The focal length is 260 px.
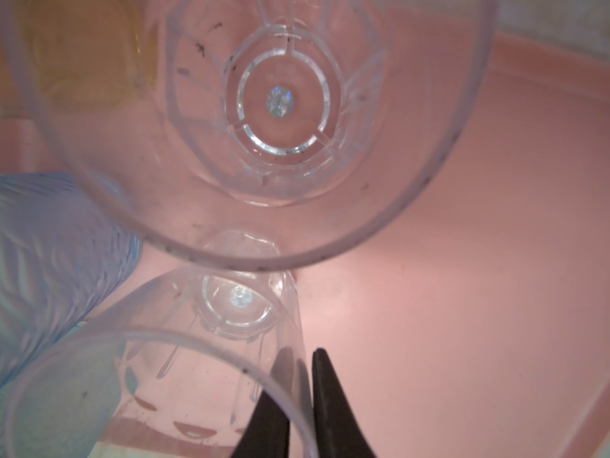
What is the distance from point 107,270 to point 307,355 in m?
0.122

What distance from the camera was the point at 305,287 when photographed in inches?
6.11

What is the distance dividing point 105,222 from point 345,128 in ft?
0.410

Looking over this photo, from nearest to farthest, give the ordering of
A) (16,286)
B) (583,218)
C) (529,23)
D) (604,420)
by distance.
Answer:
1. (16,286)
2. (529,23)
3. (583,218)
4. (604,420)

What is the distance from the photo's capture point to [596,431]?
0.177 m

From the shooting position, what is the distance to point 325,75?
0.123 m

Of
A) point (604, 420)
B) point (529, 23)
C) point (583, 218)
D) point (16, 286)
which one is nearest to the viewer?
point (16, 286)

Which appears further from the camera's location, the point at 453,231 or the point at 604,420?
the point at 604,420

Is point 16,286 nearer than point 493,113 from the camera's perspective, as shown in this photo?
Yes

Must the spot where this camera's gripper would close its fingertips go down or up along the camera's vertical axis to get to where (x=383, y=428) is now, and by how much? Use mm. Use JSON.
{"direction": "down", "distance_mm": 84}

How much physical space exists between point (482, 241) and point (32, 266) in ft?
0.664

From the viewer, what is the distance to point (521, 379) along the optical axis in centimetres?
17.4

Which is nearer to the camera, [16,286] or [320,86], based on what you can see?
[16,286]

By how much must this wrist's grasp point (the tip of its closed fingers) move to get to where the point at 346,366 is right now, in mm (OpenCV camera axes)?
(30, 37, 75)

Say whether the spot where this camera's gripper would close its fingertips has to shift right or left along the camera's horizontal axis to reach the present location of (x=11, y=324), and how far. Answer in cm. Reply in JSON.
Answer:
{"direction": "left", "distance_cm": 8.8}

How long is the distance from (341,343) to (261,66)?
0.155m

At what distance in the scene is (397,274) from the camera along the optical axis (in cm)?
15.3

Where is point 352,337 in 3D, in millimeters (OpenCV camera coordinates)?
(30, 64, 165)

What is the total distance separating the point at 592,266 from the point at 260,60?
212mm

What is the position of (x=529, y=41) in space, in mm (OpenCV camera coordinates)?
(107, -84, 121)

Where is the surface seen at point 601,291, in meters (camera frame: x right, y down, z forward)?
(0.174, 0.034, 0.155)

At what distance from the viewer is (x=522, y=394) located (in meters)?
0.177

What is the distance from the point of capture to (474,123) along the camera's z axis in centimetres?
12.9

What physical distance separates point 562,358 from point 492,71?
171 mm

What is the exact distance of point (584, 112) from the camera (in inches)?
5.02

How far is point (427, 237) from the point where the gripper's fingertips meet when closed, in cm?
9.7

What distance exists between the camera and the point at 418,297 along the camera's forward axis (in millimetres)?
157
